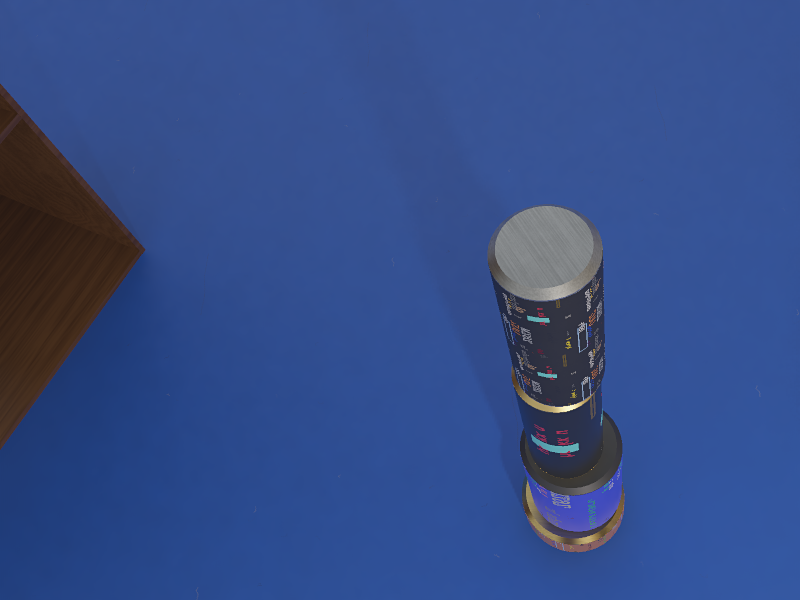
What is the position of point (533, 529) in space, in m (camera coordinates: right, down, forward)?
(0.115, 0.197, 0.725)

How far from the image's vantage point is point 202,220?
0.99 metres

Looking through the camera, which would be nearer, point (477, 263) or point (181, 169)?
point (477, 263)

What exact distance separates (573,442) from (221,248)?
551 mm

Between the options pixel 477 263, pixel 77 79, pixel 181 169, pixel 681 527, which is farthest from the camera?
pixel 77 79

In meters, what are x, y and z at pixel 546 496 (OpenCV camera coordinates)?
(0.109, 0.146, 0.626)

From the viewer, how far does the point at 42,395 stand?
3.010 feet

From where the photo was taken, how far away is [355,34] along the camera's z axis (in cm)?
109.1

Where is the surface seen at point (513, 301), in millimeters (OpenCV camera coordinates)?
(53, 1, 390)

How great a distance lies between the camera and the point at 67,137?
1114 millimetres

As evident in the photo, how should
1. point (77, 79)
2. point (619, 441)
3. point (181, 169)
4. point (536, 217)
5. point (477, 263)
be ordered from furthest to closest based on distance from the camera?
point (77, 79) → point (181, 169) → point (477, 263) → point (619, 441) → point (536, 217)

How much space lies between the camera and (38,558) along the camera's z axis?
82.3 centimetres

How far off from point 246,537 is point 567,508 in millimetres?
318

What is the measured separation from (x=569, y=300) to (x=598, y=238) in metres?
0.03

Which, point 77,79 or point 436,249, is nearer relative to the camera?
point 436,249

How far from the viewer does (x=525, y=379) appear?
0.47 metres

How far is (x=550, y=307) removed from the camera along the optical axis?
384mm

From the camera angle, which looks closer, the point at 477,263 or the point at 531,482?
the point at 531,482

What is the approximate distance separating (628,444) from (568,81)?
0.44 meters

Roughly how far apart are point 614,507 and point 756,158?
1.368 feet

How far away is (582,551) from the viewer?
71.1 cm

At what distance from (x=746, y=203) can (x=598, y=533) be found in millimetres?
377

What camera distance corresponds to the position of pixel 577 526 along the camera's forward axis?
672mm
